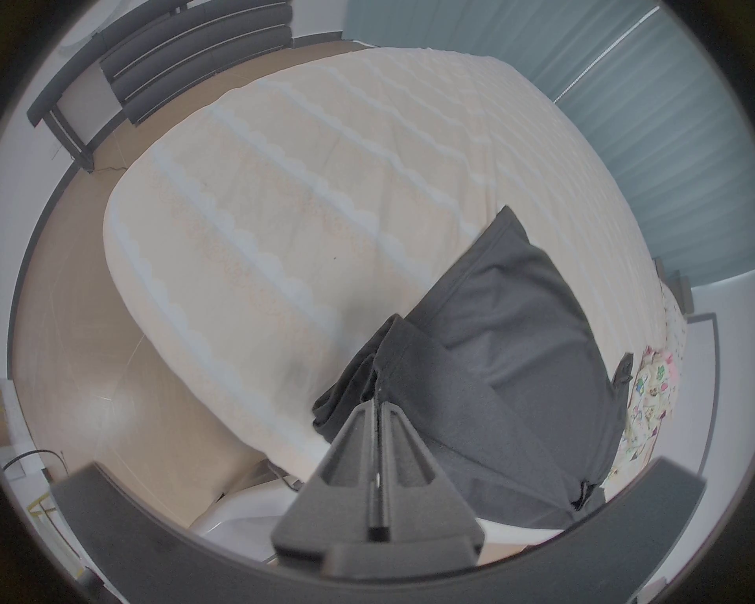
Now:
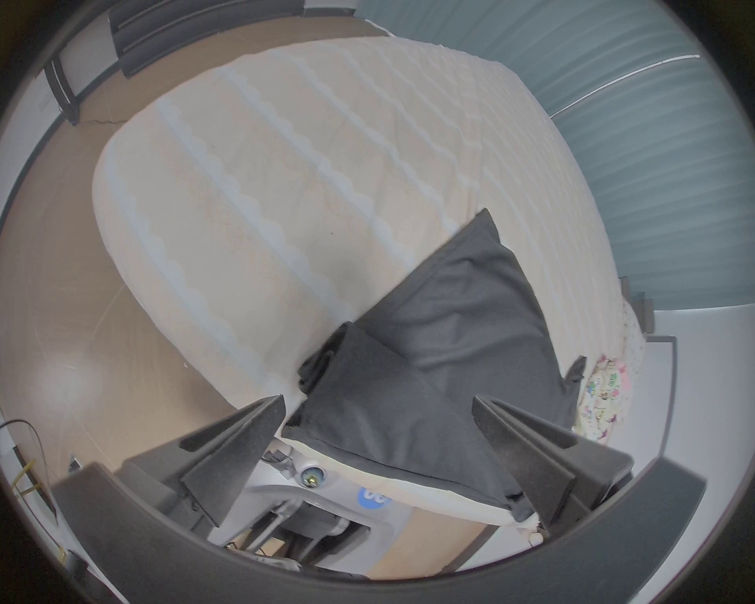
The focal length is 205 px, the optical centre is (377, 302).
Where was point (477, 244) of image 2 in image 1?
[504, 247]
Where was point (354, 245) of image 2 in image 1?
[362, 267]
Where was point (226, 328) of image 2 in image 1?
[232, 370]
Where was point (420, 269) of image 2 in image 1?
[440, 285]
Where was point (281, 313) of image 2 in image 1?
[287, 352]
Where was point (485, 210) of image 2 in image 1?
[506, 208]
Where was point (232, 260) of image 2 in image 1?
[233, 299]
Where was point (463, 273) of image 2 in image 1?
[491, 283]
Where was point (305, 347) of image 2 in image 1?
[316, 386]
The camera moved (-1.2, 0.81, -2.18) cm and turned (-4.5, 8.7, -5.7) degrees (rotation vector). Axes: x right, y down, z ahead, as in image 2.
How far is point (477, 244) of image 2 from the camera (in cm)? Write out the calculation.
Same point in image 1: (504, 247)
Lens distortion: too large to triangulate
Depth ≈ 21.0 cm
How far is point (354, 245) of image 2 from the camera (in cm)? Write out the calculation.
Same point in image 1: (362, 267)
Lens distortion: small
With the camera's turn undone = (362, 267) rotated by (4.5, -8.7, 5.7) degrees = (334, 246)
Shift in x = 334 − 354 = -20 px
Pixels from centre = 334 − 377 = -43 px
Depth = (focal length × move right − pixels from centre × move ahead) ÷ shift = (205 × (-1.2) − (-43) × (-2.18)) ÷ (-20) = (-246 − 93.74) ÷ (-20) = -339.74 ÷ (-20) = 17.0 cm
